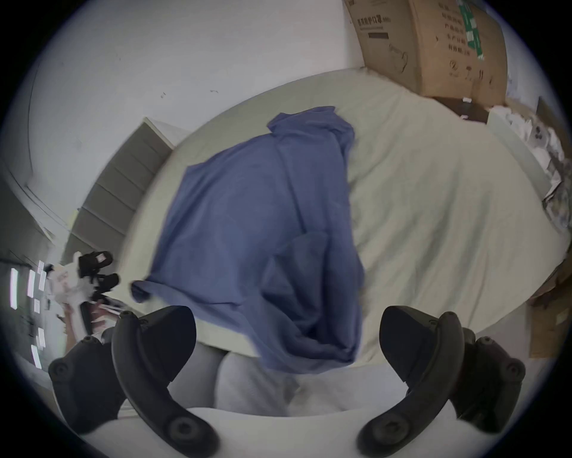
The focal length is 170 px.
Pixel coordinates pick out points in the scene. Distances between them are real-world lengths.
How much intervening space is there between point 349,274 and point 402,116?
0.401m

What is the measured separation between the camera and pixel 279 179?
0.303 metres

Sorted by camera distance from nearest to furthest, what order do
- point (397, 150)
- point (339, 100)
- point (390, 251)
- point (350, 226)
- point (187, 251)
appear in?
point (390, 251) < point (350, 226) < point (397, 150) < point (187, 251) < point (339, 100)

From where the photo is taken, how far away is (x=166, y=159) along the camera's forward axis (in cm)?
101.6

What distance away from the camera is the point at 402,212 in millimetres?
199

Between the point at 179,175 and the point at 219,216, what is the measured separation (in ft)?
1.574

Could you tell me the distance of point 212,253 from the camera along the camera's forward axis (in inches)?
11.50

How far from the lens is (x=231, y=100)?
854 mm

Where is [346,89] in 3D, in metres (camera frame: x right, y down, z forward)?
(0.220, -0.513, 0.455)

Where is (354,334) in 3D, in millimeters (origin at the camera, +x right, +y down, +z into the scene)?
(74, 113, 151)

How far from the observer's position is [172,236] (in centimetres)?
38.4

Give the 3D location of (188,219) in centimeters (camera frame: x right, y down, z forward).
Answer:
(-24.7, -2.6, 38.3)

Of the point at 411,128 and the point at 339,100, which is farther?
the point at 339,100

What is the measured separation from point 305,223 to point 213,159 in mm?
415

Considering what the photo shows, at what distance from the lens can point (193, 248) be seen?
12.75 inches

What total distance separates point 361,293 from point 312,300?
6.4 centimetres

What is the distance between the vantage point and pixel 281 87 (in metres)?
0.737

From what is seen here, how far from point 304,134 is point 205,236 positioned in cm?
30.5

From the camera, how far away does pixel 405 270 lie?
167 mm

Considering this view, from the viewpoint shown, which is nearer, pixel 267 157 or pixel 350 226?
pixel 350 226

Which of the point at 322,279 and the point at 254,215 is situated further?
the point at 254,215

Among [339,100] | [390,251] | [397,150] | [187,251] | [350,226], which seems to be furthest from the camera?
[339,100]

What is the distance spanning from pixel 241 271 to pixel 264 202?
0.404 ft
